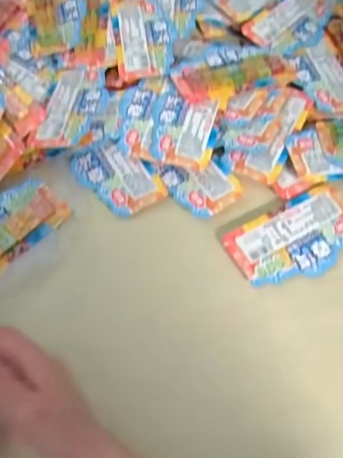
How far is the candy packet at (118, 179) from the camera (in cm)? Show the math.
Edges: (86, 147), (151, 205)
Actual span: about 9.7 cm
Apparent span = sqrt((151 - 86)^2 + (205 - 147)^2) = 87 px
Focal length: about 510 px
Depth = focal length * actual span / apparent span = 510 * 9.7 / 87 = 56.9 cm
